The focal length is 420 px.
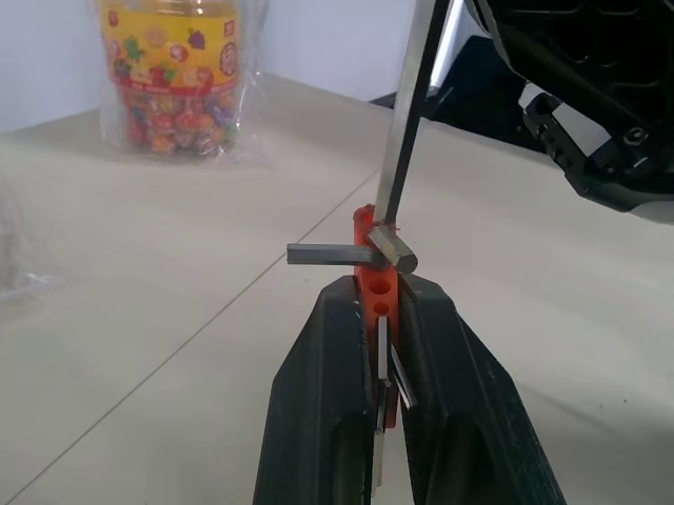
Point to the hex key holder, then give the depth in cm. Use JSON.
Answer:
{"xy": [376, 276], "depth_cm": 8.6}

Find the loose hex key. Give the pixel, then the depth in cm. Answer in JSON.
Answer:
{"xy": [410, 126], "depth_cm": 8.0}

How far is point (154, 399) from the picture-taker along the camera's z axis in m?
0.24

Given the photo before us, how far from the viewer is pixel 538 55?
7.3 centimetres

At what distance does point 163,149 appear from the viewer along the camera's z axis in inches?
17.78

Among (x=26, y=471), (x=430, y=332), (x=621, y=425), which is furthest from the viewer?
(x=621, y=425)

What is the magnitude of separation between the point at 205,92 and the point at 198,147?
0.06 metres

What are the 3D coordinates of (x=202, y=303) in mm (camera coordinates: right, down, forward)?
(-97, 35, 303)

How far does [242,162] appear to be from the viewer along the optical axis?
482mm

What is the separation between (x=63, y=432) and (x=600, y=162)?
0.883 feet

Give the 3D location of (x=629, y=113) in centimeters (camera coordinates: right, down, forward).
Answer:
(6.0, -2.9, 8.4)

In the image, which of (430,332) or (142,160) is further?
(142,160)

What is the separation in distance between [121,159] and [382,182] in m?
0.45

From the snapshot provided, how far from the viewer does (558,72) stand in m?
0.08

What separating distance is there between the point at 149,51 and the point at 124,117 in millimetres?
79

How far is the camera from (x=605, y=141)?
3.89 inches

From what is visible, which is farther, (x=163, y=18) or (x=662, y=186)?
(x=163, y=18)

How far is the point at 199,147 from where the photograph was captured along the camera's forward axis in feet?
1.52

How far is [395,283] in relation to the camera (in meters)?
0.09
